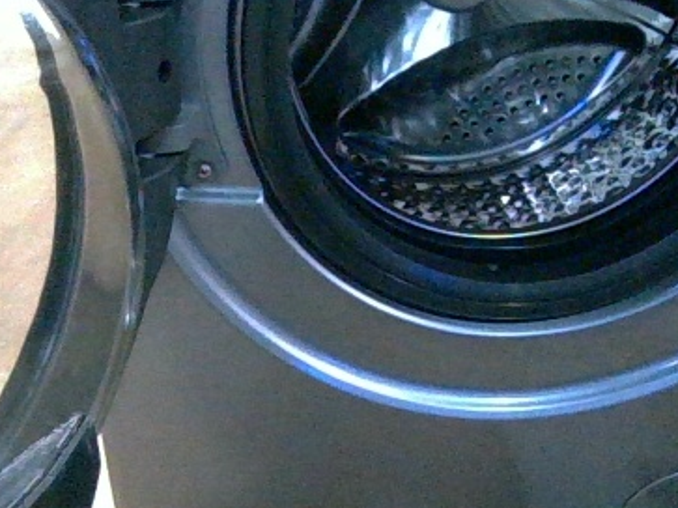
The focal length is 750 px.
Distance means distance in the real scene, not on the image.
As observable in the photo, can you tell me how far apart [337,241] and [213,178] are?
0.099m

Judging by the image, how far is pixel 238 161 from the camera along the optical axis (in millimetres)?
480

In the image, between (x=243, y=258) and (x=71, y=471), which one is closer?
(x=71, y=471)

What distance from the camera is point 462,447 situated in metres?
0.617

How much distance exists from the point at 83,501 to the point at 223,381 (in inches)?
19.23

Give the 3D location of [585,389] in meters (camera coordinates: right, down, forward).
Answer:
(0.191, 0.106, 0.577)

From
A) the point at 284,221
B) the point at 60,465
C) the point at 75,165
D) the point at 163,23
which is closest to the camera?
the point at 60,465

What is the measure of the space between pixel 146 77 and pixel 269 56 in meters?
0.085

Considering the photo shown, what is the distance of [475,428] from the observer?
60.4cm

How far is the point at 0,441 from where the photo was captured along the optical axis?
362 millimetres

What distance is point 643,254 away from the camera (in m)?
0.529

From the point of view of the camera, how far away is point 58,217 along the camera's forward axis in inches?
13.54

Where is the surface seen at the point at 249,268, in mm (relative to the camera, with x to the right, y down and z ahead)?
(-63, 10, 522)

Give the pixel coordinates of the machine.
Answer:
(380, 445)

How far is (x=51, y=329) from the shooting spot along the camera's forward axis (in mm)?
364

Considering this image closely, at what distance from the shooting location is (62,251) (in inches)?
13.68

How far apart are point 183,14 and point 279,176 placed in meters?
0.118

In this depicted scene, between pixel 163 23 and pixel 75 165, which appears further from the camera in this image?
pixel 163 23
